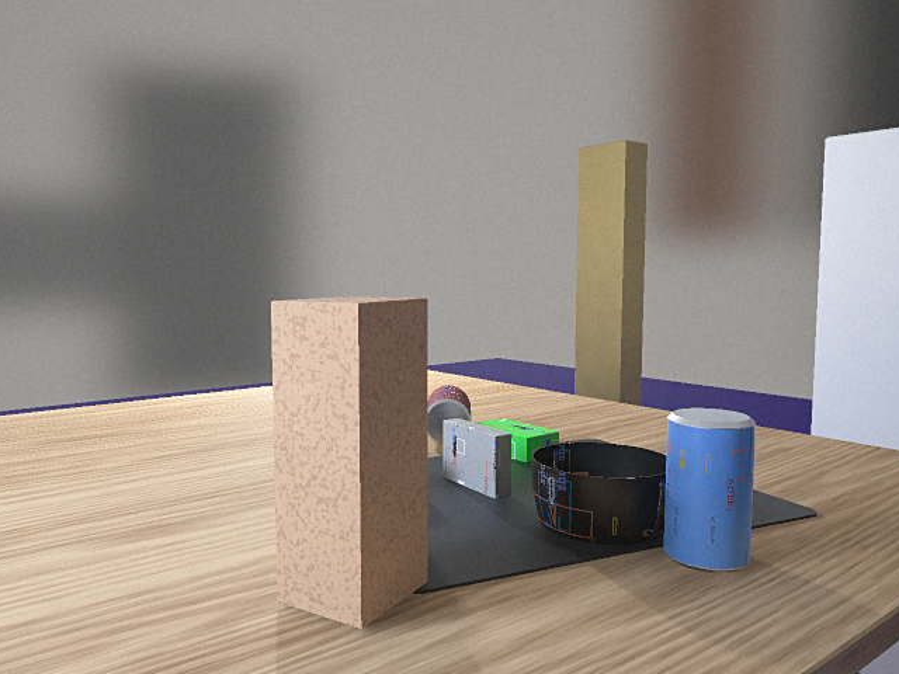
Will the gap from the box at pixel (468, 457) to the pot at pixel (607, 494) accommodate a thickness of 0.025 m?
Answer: Yes.
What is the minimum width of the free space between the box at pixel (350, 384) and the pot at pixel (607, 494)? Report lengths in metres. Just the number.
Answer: 0.149
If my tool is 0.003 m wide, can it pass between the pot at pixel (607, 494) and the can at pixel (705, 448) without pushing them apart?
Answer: Yes.
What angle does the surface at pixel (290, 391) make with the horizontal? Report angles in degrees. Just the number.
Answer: 90
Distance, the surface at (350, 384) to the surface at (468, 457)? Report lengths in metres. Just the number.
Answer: 0.355
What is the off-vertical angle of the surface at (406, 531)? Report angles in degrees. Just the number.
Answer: 0
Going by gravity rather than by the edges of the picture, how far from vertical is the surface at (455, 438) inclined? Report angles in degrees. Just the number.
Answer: 0
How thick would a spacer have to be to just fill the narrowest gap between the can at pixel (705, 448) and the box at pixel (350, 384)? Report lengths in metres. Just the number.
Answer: 0.207
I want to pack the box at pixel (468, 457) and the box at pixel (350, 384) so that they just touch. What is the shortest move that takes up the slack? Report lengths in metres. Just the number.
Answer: 0.212
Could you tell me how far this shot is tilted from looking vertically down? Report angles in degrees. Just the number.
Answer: 85
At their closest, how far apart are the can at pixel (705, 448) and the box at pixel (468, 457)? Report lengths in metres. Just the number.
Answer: 0.178
